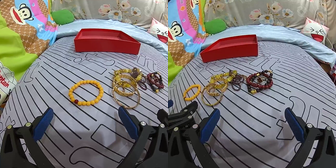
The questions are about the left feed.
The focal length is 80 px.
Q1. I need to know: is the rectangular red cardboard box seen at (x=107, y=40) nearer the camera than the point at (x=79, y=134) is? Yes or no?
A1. No

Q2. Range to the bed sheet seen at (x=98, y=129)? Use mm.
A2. Close to 106 mm.

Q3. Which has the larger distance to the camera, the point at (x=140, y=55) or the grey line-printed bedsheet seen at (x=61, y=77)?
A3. It's the point at (x=140, y=55).

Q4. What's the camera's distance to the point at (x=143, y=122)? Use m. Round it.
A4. Depth: 0.06 m.

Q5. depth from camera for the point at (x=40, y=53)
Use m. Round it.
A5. It's 0.31 m away.

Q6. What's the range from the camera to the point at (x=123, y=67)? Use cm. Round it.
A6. I'd estimate 20 cm.

